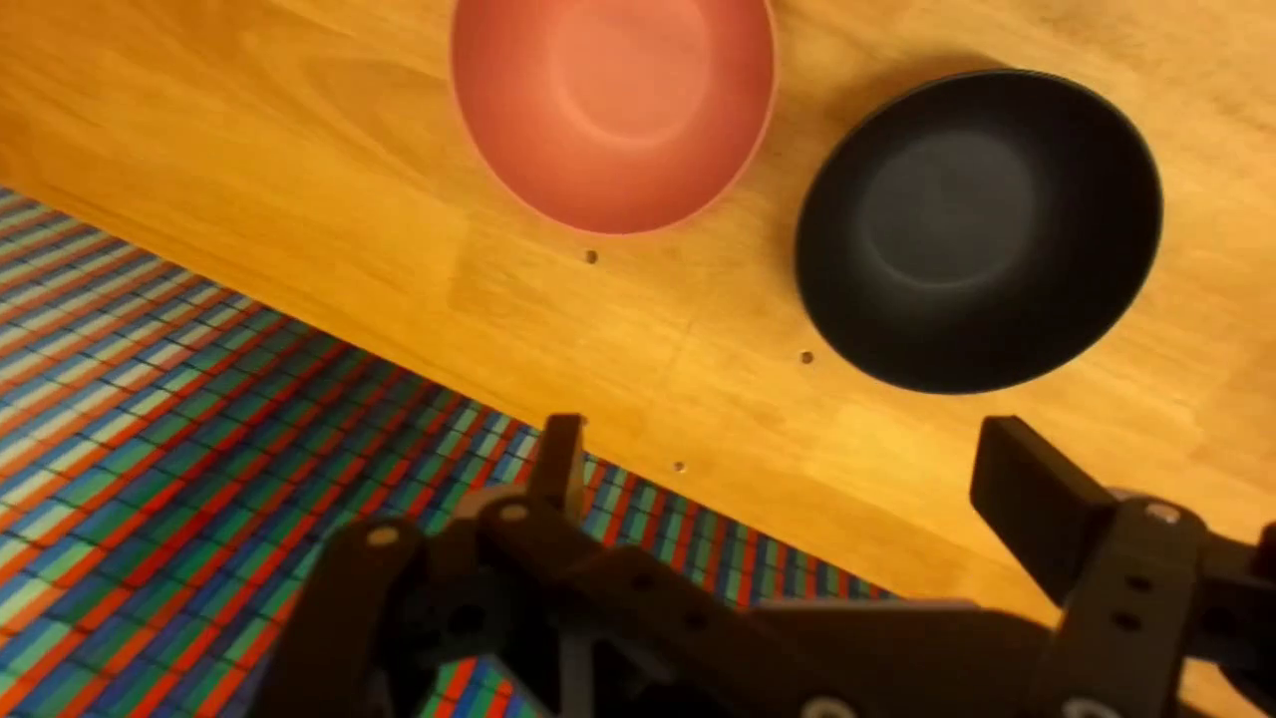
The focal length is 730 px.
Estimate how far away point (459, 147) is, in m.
0.474
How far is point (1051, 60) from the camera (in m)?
0.382
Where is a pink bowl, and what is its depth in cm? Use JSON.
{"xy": [613, 88], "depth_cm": 42.9}
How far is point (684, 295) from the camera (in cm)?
49.2
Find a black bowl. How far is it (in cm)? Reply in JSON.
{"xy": [981, 225], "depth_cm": 42.6}
